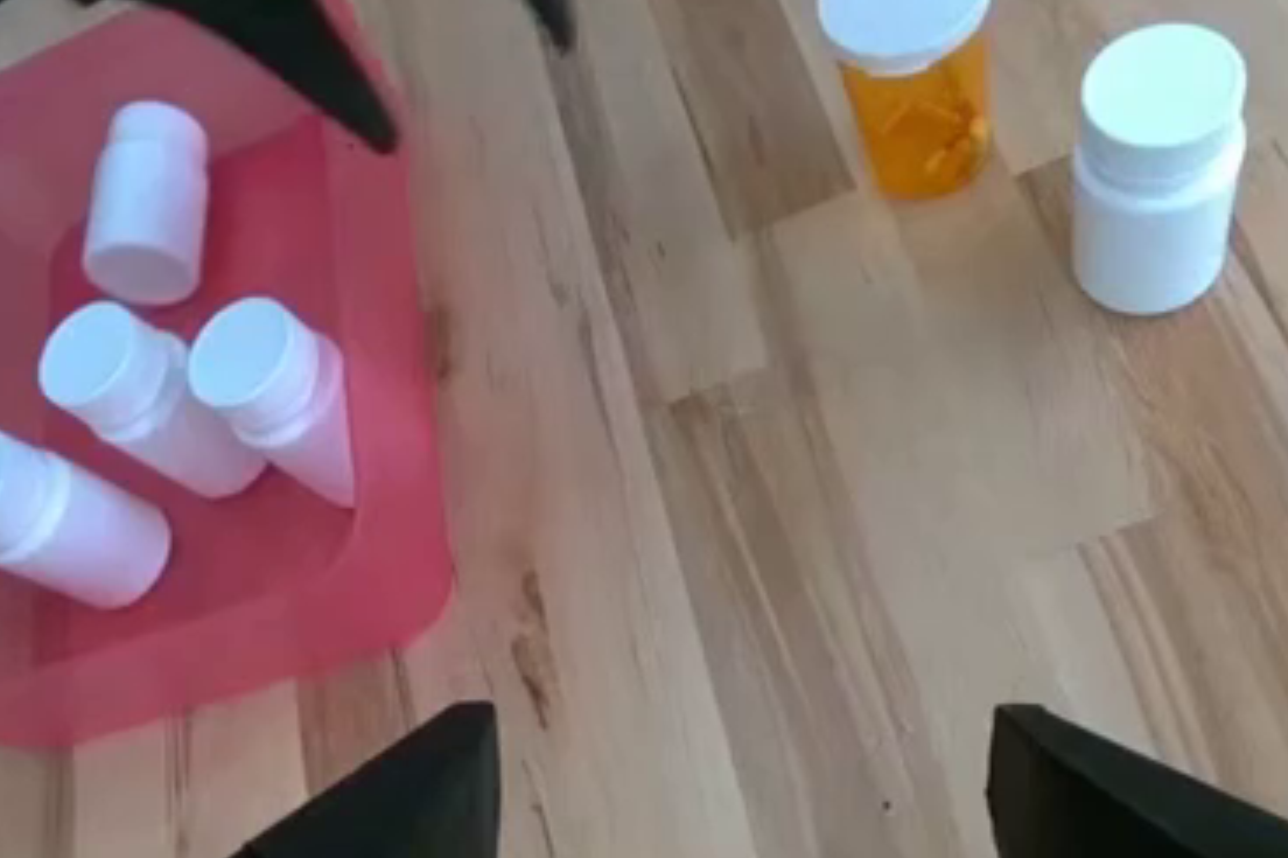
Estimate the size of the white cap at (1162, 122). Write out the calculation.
Physical size: about 3.7 cm
Endpoints: (1162, 26), (1162, 180)
Size in the image = 180 - 26 = 154 px
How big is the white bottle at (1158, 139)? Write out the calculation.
Physical size: about 7.5 cm
Endpoints: (1158, 26), (1158, 313)
Size in the image = 313 - 26 = 287 px
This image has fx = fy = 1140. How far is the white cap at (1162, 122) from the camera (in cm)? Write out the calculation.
Depth = focal length * physical size / size in the image = 1140 * 3.7 / 154 = 27.4 cm
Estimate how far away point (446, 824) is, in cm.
8.5
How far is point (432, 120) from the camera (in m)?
0.44
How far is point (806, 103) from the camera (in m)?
0.38
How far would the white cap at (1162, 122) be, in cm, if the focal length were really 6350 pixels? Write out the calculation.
Depth = focal length * physical size / size in the image = 6350 * 3.7 / 154 = 152.6 cm
